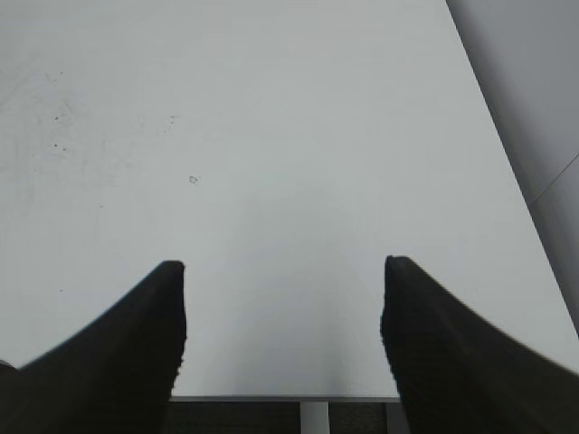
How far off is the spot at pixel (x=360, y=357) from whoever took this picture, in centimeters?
32.6 centimeters
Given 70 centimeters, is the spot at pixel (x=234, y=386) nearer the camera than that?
yes
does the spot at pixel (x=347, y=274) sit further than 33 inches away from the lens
no
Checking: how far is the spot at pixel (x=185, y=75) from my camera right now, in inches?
19.1 inches
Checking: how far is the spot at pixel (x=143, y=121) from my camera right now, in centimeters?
43.9 centimeters
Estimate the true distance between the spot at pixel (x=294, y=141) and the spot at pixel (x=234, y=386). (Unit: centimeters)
23.6 centimeters
